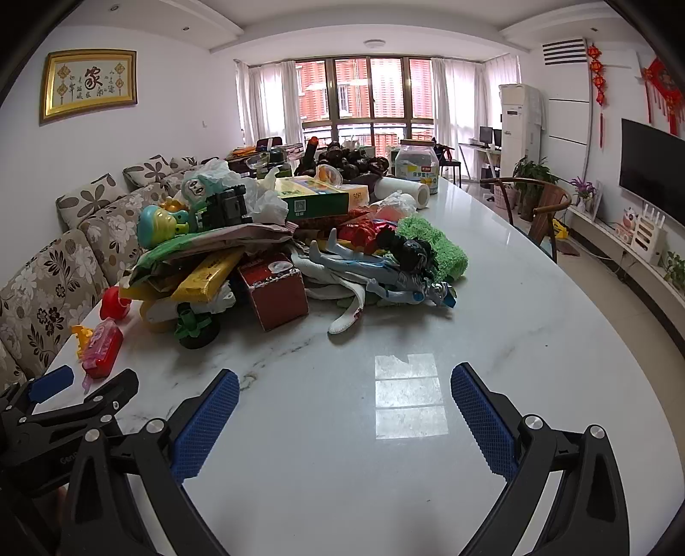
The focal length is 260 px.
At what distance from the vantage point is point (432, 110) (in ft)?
11.034

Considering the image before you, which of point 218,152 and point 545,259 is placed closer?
point 545,259

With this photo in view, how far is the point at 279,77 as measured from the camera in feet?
9.620

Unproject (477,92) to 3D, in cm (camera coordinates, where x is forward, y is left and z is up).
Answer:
(278.9, -207.0, 323.1)

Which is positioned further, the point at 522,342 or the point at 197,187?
the point at 197,187

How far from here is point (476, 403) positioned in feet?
0.273

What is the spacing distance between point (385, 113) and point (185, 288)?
4.498 meters

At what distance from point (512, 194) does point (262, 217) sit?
3.339m

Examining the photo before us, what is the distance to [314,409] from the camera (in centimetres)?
16.8

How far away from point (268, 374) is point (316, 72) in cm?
462.3

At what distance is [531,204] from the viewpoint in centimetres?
224.3

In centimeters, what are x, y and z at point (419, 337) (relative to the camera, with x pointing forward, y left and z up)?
(21.8, -6.4, -3.4)

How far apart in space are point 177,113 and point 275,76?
2.231m

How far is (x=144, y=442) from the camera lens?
52 mm

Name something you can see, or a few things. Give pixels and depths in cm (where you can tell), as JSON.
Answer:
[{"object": "white sock", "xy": [349, 317], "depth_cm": 23.0}, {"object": "crumpled white plastic bag", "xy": [266, 197], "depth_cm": 24.6}, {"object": "wooden chair", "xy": [543, 208]}]

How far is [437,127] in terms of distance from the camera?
3388 millimetres

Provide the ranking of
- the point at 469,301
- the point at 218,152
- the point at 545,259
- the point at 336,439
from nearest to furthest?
the point at 336,439 < the point at 469,301 < the point at 545,259 < the point at 218,152

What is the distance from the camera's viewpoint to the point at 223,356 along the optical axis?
21.3cm
